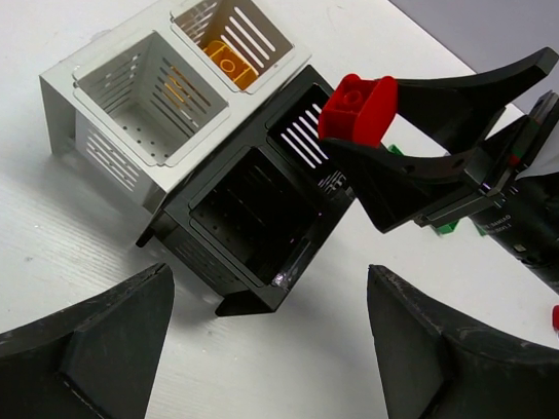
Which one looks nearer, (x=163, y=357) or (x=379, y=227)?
(x=379, y=227)

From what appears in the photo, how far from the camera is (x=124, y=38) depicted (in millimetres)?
286

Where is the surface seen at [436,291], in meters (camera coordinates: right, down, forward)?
(0.209, 0.109, 0.530)

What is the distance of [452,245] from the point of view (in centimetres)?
56.6

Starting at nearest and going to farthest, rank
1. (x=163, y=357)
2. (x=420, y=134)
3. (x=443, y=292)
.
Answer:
(x=163, y=357), (x=443, y=292), (x=420, y=134)

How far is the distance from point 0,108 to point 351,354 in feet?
1.390

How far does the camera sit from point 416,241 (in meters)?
0.537

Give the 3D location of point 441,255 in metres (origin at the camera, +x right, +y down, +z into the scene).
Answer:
(0.223, 0.063, 0.551)

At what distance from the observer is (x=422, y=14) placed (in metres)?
0.647

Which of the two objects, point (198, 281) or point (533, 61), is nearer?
point (533, 61)

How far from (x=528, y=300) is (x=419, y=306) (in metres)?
0.634

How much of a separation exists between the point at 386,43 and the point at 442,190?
462mm

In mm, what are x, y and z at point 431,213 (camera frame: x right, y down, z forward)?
(90, 2, 239)

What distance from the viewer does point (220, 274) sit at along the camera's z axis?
1.064ft

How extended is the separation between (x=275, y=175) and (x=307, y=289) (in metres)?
0.175

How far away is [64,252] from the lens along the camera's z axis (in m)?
0.349

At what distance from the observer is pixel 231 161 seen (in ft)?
0.972

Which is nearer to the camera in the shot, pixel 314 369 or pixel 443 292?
pixel 314 369

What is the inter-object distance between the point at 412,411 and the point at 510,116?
0.757m

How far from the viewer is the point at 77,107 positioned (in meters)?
0.259

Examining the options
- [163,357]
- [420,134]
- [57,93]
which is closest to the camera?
[57,93]

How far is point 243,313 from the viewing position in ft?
1.092

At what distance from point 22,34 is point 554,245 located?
46.7 centimetres
